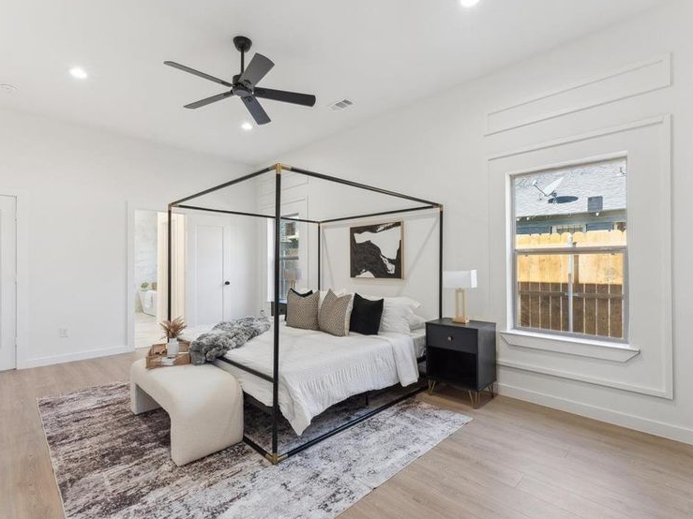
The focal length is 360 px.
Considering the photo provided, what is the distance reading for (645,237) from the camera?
8.99 feet

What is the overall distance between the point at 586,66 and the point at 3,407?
5.79 metres

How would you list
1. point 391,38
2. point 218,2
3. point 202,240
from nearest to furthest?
point 218,2
point 391,38
point 202,240

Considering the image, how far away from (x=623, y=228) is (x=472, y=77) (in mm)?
1947

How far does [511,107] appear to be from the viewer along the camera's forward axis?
3388 mm

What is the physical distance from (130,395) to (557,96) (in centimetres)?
456

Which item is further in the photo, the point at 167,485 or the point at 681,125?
the point at 681,125

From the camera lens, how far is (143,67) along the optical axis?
3.29 m

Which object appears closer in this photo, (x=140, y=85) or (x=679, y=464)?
(x=679, y=464)

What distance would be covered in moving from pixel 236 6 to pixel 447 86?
7.33ft

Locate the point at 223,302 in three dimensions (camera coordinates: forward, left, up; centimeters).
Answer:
(619, 215, -74)

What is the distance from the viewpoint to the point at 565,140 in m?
3.07

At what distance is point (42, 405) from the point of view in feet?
10.3

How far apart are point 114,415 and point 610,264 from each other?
14.0 ft

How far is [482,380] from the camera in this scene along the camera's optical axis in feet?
10.5

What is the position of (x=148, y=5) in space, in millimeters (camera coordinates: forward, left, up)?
(2510, 1417, 1821)

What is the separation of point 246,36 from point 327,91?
1.17m

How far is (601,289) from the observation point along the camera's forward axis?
303 centimetres

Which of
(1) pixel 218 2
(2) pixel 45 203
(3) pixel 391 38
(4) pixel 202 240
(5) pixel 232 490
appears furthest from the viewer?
(4) pixel 202 240

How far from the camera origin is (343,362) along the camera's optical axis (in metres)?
2.77

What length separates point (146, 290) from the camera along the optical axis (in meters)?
8.66

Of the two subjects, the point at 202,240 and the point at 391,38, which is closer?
the point at 391,38

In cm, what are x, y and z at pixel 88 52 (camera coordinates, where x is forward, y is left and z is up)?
(303, 224, 179)
